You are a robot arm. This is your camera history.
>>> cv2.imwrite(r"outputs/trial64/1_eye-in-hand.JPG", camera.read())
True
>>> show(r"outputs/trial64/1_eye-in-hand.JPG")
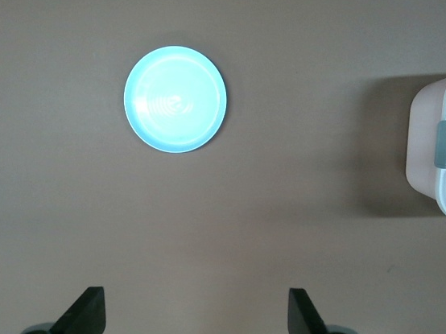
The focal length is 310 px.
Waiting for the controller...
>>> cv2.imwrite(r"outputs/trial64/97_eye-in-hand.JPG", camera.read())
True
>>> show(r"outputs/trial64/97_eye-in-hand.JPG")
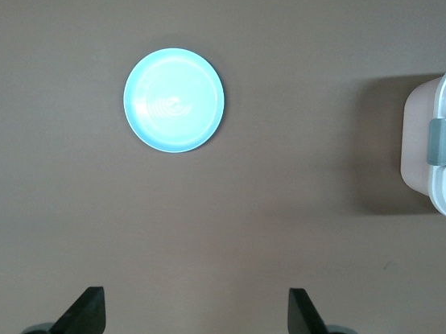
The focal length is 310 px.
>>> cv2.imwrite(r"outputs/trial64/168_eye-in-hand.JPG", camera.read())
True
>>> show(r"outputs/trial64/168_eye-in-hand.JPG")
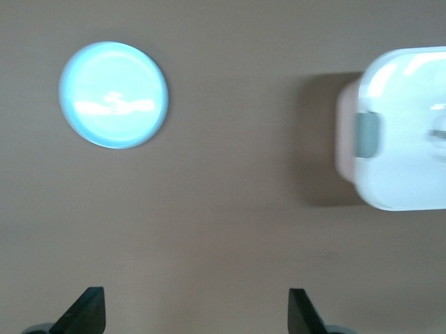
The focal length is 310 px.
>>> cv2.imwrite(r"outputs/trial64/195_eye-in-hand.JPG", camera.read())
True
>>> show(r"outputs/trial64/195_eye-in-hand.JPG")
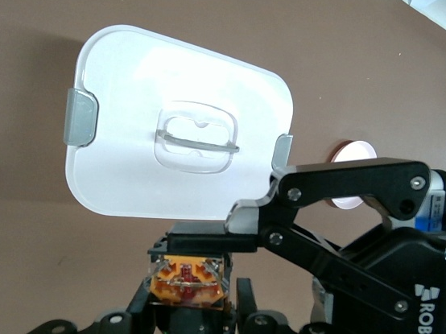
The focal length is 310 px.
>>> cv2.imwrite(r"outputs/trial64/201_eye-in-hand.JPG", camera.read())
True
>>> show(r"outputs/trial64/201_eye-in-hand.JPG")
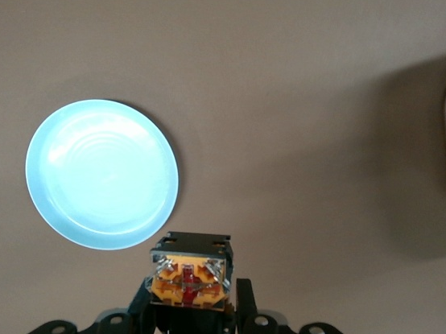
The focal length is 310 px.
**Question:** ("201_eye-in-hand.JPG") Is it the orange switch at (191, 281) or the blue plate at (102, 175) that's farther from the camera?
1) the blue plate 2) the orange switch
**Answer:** 1

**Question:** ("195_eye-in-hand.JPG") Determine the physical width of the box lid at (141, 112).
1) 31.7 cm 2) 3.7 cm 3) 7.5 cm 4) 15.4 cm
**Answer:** 1

